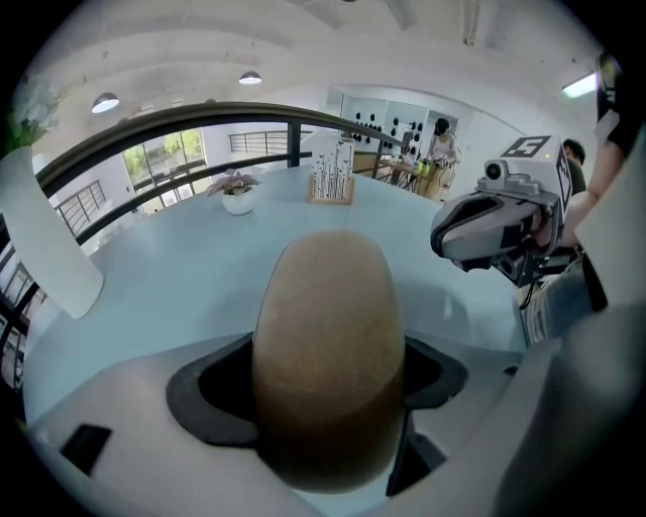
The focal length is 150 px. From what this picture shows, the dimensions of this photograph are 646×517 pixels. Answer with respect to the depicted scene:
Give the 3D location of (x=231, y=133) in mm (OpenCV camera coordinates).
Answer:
(-3556, -4800, 4347)

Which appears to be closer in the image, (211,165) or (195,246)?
(195,246)

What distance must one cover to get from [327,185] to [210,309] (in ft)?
1.025

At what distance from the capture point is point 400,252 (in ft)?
0.767

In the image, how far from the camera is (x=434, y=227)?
11.7 centimetres

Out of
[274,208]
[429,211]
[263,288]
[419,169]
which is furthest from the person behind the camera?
[419,169]

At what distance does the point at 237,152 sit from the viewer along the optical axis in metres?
4.756

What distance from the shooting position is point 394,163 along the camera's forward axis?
4.768ft

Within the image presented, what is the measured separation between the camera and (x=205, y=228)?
0.224 metres

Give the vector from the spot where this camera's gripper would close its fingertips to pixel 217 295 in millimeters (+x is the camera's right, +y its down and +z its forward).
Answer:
(-123, -13, 33)

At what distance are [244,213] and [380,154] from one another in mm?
1866

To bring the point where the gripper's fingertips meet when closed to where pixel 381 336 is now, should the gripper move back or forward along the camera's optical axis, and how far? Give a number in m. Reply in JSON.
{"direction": "back", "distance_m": 0.049}

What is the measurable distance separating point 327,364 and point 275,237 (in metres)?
0.200

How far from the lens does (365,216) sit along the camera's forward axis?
1.031 feet

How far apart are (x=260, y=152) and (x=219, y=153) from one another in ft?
5.862

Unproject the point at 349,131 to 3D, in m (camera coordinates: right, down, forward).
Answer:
(0.188, -0.935, 0.926)

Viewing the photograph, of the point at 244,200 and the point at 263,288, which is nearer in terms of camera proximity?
the point at 263,288

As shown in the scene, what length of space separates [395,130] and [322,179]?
540.9 cm

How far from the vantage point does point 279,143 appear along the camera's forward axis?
13.298ft

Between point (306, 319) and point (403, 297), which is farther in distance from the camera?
point (403, 297)

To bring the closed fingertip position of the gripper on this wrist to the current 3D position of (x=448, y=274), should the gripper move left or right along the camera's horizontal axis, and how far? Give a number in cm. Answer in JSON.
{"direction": "right", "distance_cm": 19.7}

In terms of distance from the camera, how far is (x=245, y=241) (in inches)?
8.29

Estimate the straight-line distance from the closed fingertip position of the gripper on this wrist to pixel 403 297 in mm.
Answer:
107

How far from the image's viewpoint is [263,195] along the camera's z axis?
34.0cm

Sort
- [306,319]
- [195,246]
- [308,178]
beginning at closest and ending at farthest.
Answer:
1. [306,319]
2. [195,246]
3. [308,178]

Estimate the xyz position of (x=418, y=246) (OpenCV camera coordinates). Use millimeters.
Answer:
(174, -21, 255)

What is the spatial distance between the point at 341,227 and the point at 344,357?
233mm
